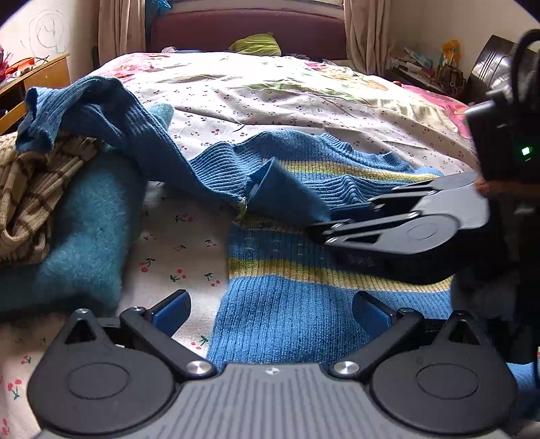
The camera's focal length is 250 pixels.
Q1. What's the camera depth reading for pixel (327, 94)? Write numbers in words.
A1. Fifty-two centimetres.

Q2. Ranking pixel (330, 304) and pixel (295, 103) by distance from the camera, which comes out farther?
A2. Pixel (295, 103).

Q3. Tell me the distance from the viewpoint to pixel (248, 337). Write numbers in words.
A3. Fifteen centimetres.

